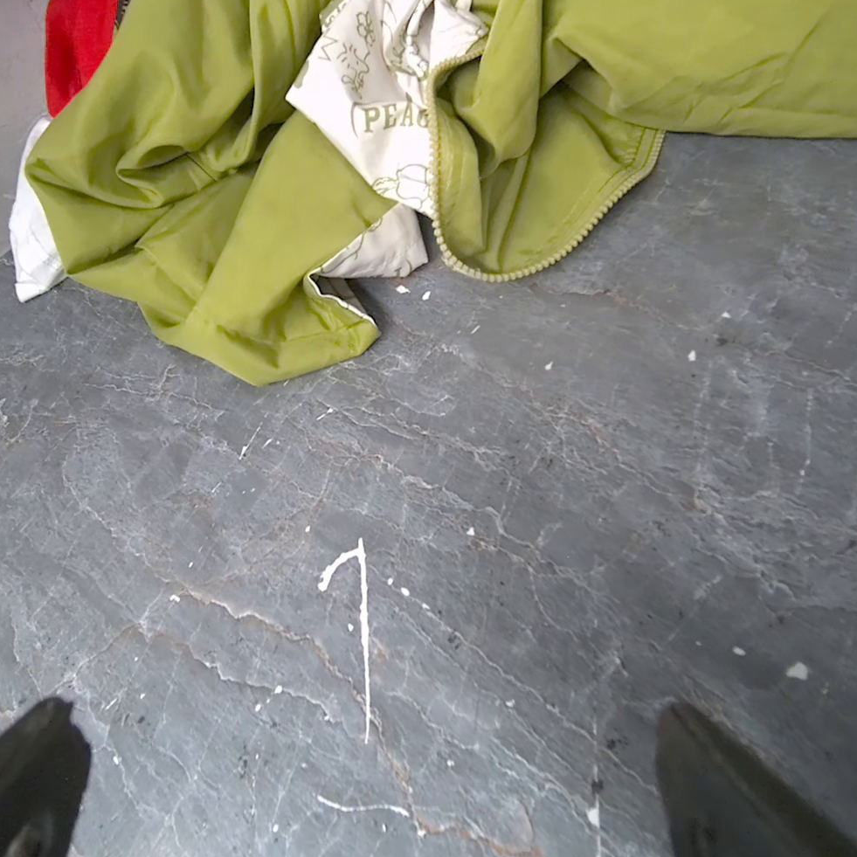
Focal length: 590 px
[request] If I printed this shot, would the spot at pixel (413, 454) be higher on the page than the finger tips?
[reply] yes
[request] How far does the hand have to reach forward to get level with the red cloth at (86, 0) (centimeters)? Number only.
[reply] 33.9
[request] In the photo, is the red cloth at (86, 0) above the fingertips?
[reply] yes
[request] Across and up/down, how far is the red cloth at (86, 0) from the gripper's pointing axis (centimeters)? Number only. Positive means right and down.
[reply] -15.9, -12.3
